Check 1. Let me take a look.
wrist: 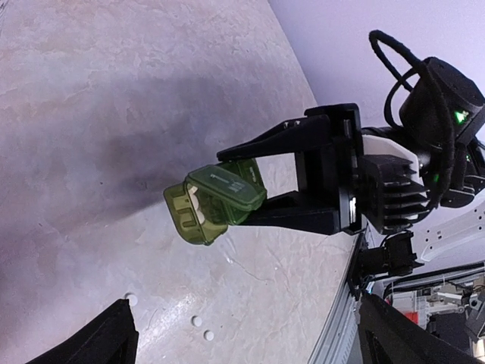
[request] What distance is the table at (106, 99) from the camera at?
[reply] About 18.2 cm.
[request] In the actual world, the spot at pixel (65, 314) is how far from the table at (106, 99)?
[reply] About 15.5 cm.
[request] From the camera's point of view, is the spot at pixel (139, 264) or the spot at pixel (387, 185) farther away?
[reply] The spot at pixel (139, 264).
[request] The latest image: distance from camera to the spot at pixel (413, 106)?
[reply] About 18.1 cm.
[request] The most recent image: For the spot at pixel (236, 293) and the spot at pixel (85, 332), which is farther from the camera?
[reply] The spot at pixel (236, 293).
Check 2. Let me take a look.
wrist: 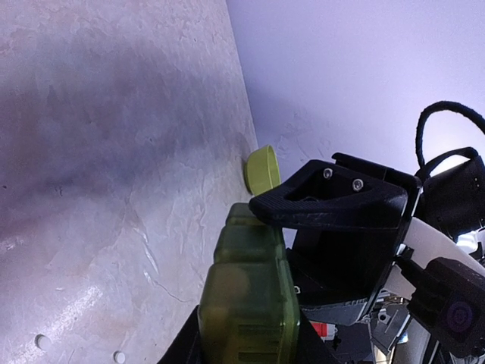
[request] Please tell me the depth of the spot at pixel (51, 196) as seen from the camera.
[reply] About 12.2 cm.
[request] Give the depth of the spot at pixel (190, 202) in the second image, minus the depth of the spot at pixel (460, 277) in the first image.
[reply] -31.8 cm.
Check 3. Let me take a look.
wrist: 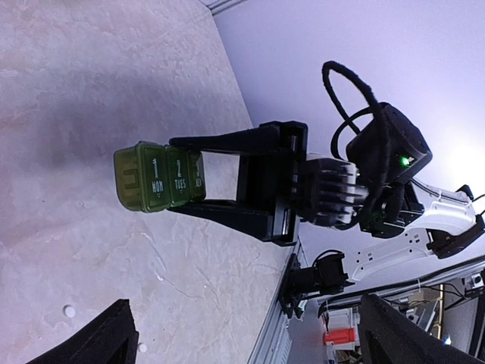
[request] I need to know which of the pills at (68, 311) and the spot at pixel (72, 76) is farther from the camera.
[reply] The spot at pixel (72, 76).
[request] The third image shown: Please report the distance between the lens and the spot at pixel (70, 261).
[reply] About 16.4 cm.
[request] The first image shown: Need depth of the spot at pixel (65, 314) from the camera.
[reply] About 12.0 cm.
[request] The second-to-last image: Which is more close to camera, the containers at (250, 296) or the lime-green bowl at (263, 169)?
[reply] The containers.
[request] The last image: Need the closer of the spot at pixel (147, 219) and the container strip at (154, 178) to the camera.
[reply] The container strip at (154, 178).
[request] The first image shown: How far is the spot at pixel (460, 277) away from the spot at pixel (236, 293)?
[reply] About 79.1 cm.
